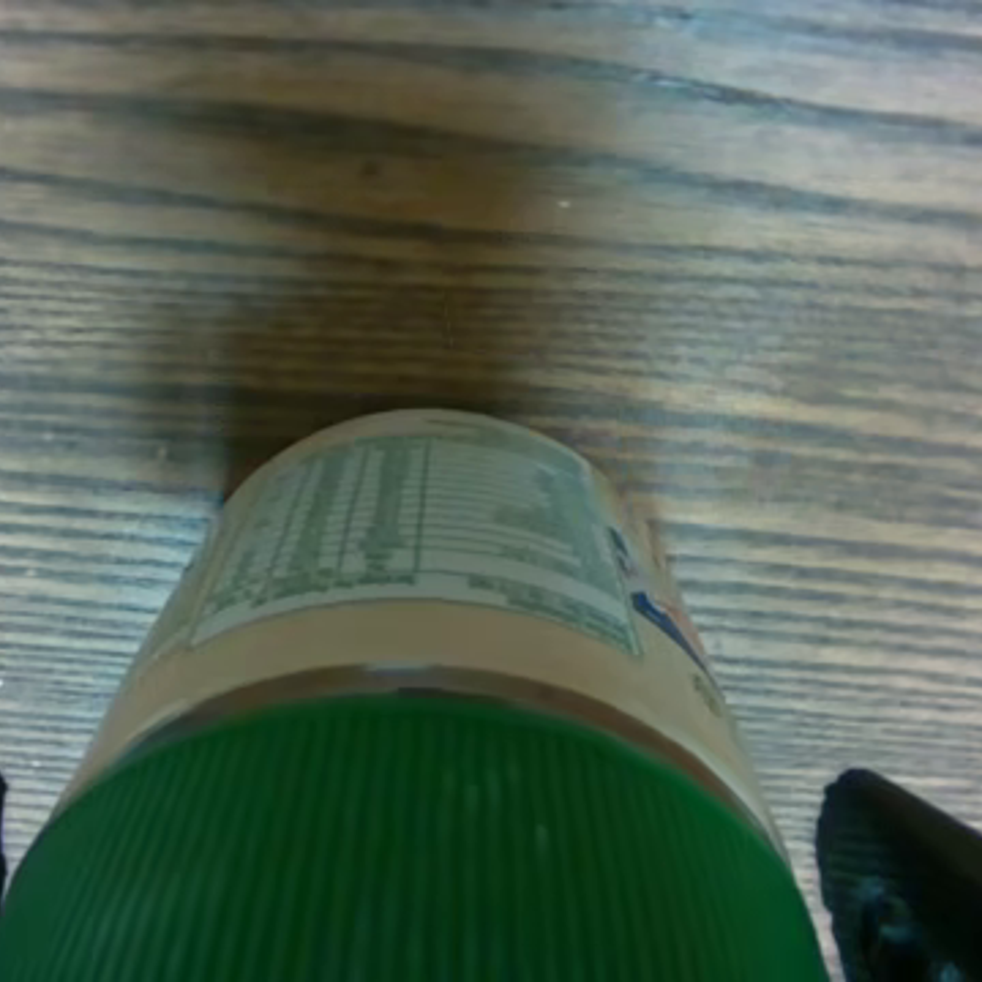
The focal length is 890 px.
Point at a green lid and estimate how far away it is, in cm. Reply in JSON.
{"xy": [366, 836], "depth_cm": 5.6}
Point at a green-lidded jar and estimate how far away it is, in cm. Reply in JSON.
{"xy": [415, 786], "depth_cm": 5.9}
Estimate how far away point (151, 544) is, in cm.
12.7
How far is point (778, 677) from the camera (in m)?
0.134
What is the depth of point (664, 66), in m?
0.100
